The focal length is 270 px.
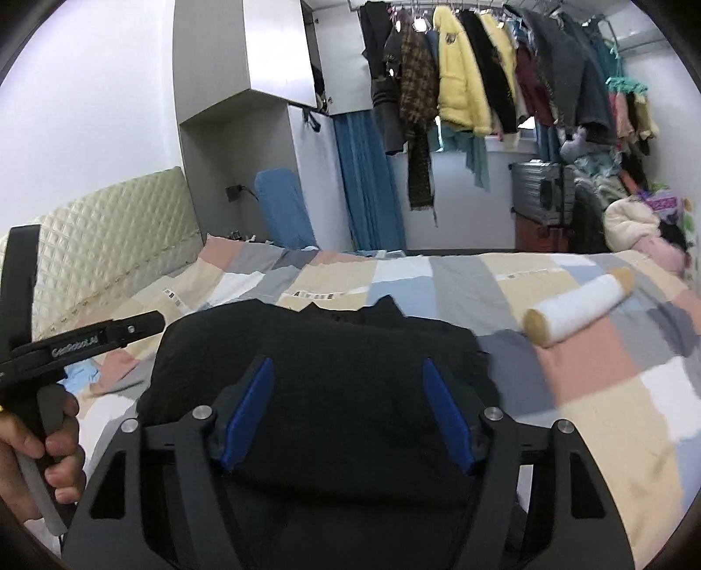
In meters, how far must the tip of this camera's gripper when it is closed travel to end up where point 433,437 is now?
0.15

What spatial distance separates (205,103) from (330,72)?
117.2 centimetres

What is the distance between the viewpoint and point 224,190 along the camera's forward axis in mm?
1372

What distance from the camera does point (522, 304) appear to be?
499 mm

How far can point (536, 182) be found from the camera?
4.417 ft

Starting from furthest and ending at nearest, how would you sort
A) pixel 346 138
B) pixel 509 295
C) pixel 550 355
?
pixel 346 138 → pixel 509 295 → pixel 550 355

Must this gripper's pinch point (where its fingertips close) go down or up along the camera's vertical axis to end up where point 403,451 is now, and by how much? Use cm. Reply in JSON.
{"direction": "down", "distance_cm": 11.6}

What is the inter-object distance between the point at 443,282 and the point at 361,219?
1.56 meters

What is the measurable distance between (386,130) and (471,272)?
3.611 feet

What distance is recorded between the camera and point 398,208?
209.3cm

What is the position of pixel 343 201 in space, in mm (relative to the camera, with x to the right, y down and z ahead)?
(-23, -680, 2035)

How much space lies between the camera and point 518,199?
1.69 meters

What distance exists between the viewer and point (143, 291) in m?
0.71

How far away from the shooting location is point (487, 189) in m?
1.41

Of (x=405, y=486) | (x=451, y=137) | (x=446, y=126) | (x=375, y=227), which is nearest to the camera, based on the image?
(x=405, y=486)

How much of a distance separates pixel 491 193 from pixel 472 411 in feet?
7.54

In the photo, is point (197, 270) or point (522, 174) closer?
point (197, 270)

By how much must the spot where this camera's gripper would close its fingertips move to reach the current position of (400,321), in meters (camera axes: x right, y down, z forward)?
(0.092, 0.019, 0.326)

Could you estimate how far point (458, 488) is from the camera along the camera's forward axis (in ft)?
0.60

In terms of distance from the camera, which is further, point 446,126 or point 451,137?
point 451,137

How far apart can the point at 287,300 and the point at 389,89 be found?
1.29 m

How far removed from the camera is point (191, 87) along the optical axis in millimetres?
863

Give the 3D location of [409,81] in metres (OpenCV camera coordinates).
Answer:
(0.253, -0.830, 0.823)

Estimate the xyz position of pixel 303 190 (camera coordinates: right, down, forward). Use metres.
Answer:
(-0.233, -0.540, 1.402)

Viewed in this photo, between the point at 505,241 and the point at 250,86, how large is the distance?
2.18m

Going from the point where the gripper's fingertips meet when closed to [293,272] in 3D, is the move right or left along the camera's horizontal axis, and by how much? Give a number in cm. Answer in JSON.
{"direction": "left", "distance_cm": 17.1}

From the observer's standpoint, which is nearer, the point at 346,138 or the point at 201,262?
the point at 201,262
